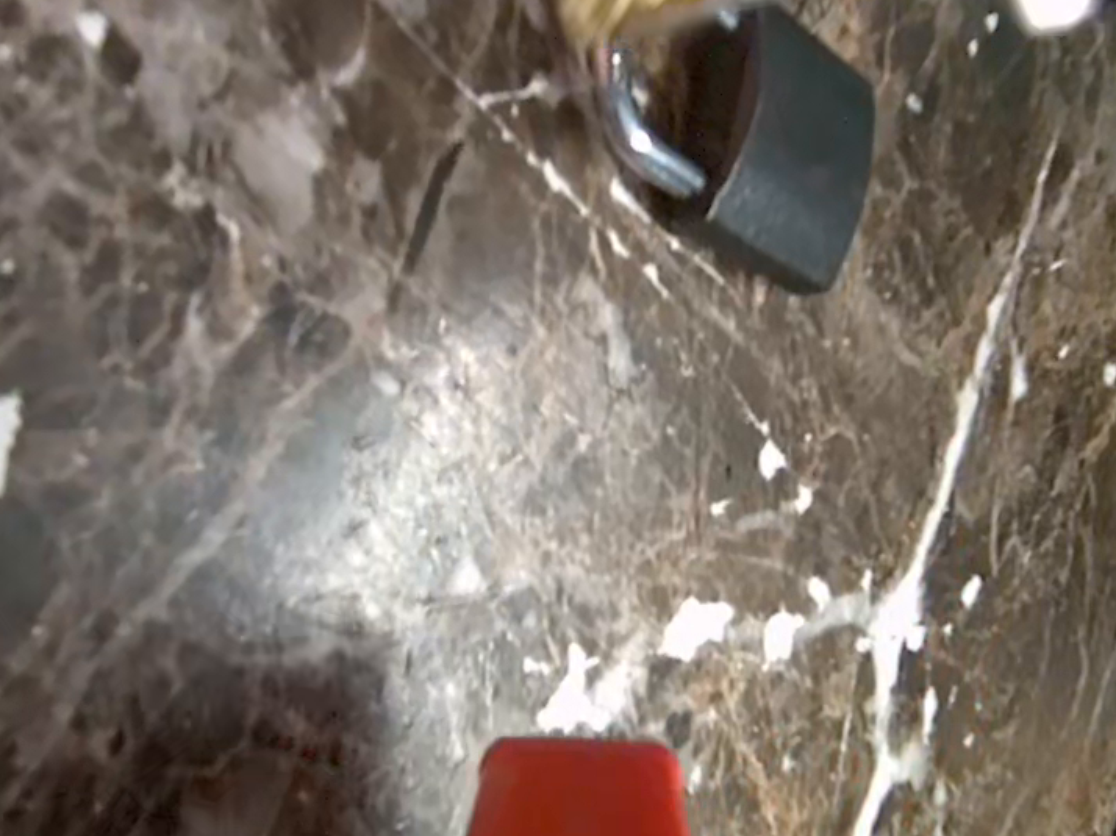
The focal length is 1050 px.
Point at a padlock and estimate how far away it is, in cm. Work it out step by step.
Pixel: (763, 167)
Endpoints: (673, 222), (821, 42)
Size in pixels = √((821 − 673)² + (222 − 42)²) = 233 px
Actual size ≈ 3.3 cm
Depth = focal length × actual size ÷ size in pixels = 1050 × 3.3 ÷ 233 = 14.9 cm
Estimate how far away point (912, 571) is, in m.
0.195
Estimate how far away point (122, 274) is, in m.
0.105
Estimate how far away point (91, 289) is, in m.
0.104
